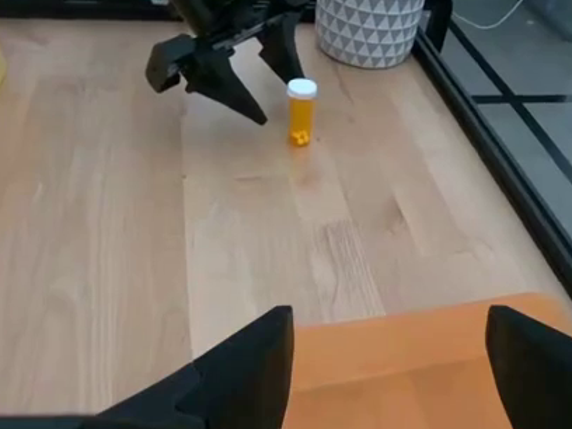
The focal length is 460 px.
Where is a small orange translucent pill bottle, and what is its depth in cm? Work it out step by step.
Location: (302, 87)
Endpoints: (302, 79), (302, 145)
Span in the image = 145 - 79 = 66 px
Actual span ~ 6.3 cm
Distance = focal length * actual span / span in the image = 460 * 6.3 / 66 = 43.9 cm
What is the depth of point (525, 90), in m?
2.252
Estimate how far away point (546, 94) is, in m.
2.257
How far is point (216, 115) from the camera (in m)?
0.468
